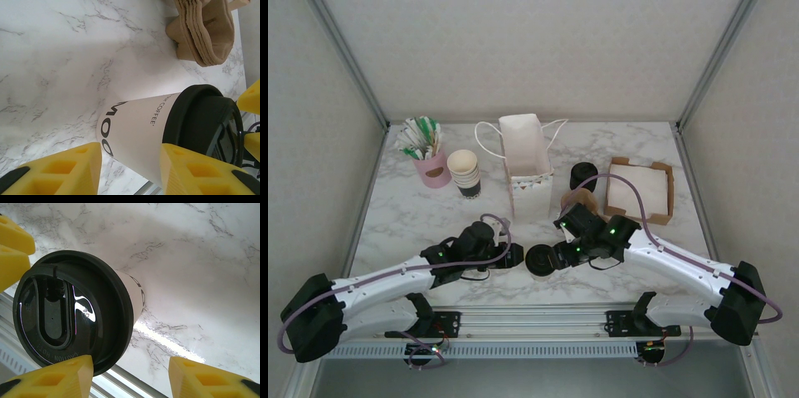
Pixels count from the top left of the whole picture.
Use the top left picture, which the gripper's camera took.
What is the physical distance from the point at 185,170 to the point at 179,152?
1.6 cm

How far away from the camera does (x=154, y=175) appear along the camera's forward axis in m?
0.111

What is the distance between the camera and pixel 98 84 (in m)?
0.188

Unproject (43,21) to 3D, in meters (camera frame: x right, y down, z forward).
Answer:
(-0.079, -0.069, 0.152)

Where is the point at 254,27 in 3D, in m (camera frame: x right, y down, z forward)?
(0.401, -0.226, 0.540)

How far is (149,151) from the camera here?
4.40 inches

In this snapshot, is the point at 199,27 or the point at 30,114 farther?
the point at 199,27

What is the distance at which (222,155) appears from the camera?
107 millimetres

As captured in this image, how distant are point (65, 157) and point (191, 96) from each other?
8.0cm

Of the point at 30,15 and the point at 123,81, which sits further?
the point at 123,81

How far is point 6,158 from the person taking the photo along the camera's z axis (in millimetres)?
132

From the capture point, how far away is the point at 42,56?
0.496ft

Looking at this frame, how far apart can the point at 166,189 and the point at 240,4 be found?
1.521 ft

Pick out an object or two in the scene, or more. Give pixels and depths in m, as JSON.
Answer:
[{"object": "veined marble table", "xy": [57, 61], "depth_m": 0.160}]

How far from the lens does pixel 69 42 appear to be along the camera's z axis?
168 mm

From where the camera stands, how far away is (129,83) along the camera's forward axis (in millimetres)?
218

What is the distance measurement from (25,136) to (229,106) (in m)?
0.156

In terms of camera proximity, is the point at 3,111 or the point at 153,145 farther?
the point at 3,111
